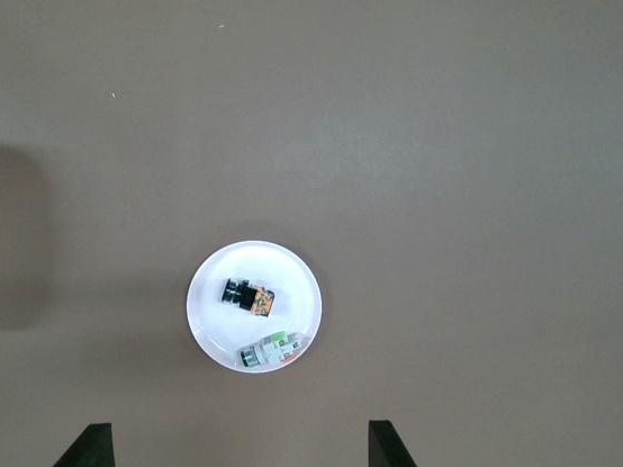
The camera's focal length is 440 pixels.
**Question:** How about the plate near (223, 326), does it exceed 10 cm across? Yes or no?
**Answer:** yes

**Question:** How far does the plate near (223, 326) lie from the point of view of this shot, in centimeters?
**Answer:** I'd say 61.3 cm.

